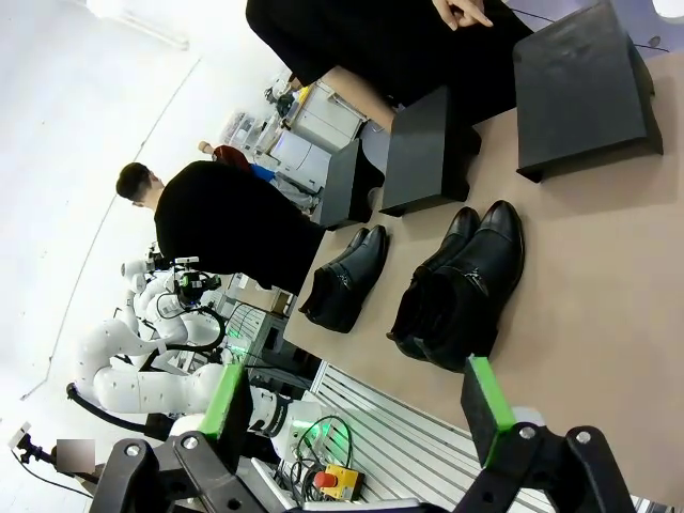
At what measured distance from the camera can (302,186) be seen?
15.856 feet

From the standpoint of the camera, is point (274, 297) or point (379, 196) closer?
point (379, 196)

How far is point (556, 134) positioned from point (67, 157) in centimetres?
623.4

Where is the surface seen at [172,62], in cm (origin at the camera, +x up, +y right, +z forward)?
(336.9, -283.9, 542.3)

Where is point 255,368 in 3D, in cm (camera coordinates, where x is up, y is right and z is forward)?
(-57.5, -48.3, 206.7)

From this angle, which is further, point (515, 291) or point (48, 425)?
point (48, 425)

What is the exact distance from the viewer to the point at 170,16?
4.573m

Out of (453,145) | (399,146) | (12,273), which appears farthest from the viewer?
(12,273)

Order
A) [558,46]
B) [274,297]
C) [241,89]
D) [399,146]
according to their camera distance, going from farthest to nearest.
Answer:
1. [241,89]
2. [274,297]
3. [399,146]
4. [558,46]

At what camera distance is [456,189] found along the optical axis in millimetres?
701

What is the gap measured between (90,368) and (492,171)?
1.017 m

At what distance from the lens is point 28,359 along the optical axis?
3975 millimetres

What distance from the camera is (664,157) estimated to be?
1.148 ft

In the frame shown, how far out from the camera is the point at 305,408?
106.8 cm

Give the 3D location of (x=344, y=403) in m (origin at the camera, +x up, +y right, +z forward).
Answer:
(-0.380, 0.005, 1.016)

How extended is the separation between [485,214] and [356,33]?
50.7 cm

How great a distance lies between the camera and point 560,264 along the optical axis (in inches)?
18.02

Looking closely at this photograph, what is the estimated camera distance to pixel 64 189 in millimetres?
4587

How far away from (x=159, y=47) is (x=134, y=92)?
36.53 inches

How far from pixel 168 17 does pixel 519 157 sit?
6155 millimetres

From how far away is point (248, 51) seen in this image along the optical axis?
5.114m

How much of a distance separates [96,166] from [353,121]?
12.619 feet

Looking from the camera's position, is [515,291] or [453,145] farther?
[453,145]
